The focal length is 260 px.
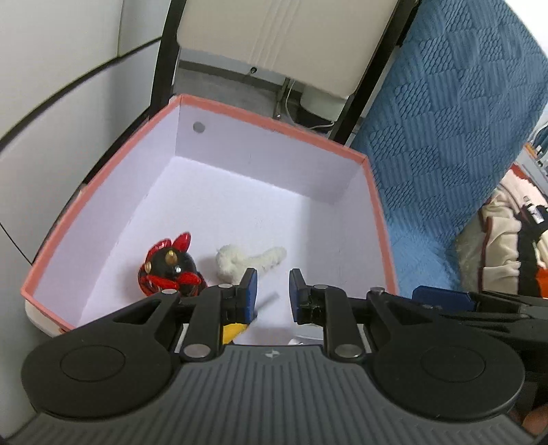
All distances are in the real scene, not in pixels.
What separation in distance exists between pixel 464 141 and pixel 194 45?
510mm

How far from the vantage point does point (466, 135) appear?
370mm

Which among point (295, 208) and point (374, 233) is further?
point (295, 208)

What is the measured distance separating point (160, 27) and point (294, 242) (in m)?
0.608

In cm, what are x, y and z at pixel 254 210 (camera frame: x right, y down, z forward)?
(-3.1, -0.7, 40.7)

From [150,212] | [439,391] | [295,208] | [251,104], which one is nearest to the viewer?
[439,391]

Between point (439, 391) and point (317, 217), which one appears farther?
point (317, 217)

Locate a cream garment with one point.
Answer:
(499, 240)

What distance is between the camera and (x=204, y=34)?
333mm

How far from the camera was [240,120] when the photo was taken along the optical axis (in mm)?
383

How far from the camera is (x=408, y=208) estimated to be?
1.612 ft

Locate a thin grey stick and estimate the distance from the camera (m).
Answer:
(269, 301), 0.309 m

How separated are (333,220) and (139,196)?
0.313 metres

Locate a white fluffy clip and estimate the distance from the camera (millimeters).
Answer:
(248, 259), 304 millimeters

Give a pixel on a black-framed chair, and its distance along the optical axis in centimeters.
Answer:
(260, 35), 33.4 centimeters

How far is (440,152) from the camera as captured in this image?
40.3 centimetres

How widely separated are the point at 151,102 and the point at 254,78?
1.578 meters

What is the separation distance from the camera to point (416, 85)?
1.079ft

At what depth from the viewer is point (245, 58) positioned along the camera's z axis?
0.359 meters

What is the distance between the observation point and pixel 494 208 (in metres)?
0.446

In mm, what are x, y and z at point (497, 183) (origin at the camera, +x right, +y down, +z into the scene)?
(496, -71, 417)

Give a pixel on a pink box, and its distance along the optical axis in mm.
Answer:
(274,123), 381 mm
